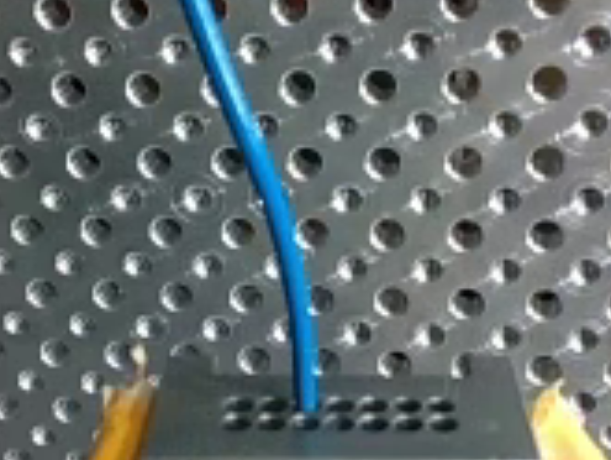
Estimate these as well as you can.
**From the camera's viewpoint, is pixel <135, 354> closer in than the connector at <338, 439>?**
Nope

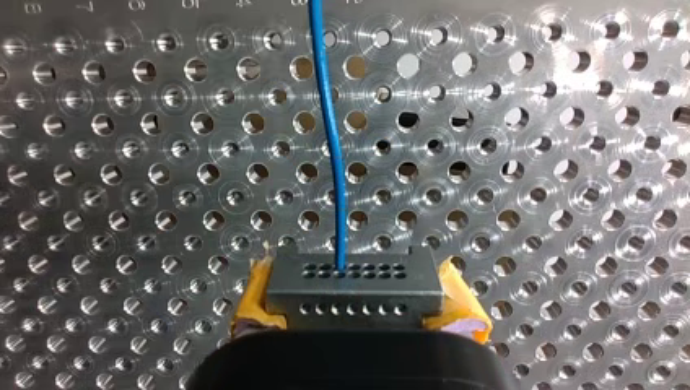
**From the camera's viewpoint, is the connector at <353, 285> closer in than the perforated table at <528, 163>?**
Yep

